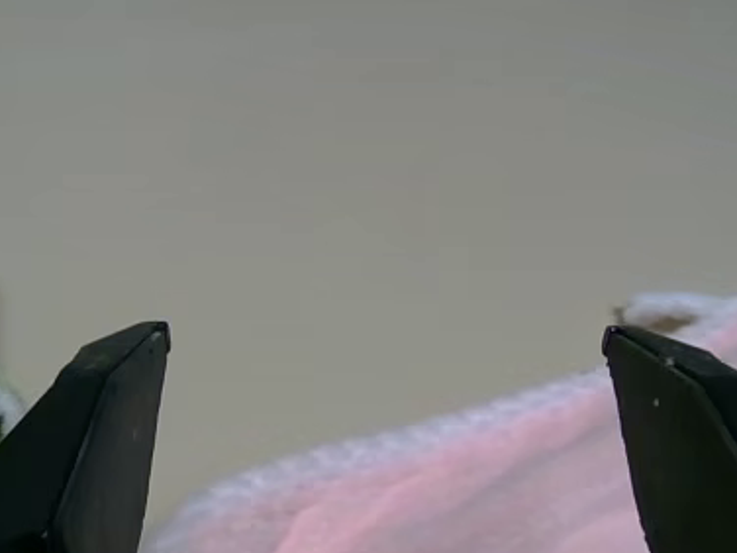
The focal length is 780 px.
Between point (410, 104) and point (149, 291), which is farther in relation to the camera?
point (410, 104)

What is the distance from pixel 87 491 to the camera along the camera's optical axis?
8.2cm

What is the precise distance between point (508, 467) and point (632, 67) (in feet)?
1.12

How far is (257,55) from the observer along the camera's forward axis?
45.7cm

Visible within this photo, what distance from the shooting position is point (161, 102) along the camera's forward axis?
40.1 centimetres

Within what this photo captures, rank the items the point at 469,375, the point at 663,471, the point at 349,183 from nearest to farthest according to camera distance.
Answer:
the point at 663,471 → the point at 469,375 → the point at 349,183

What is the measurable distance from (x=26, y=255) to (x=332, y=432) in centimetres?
14.5

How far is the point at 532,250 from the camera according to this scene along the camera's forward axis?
325 mm

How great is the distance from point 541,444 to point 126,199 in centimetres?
20.1

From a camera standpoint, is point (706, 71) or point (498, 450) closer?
point (498, 450)

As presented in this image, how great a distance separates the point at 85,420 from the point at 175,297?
0.20m

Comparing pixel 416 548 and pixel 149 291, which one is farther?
pixel 149 291

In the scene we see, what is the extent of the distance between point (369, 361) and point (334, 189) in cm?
10.9

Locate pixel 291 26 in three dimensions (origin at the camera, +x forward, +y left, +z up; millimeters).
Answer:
(500, 51, 162)

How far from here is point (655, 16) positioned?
567 mm

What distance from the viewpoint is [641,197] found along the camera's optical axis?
36.6 centimetres

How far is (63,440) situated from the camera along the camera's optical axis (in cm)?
8.4

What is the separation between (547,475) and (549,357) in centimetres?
5.7

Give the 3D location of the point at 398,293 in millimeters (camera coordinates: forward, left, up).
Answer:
(294, -11, -7)

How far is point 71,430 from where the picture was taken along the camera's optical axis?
8.5 centimetres

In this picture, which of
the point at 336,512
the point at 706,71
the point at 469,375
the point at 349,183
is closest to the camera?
the point at 336,512

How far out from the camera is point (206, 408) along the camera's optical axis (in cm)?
24.1

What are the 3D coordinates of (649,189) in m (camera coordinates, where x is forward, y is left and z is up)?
(0.372, -0.131, 0.040)
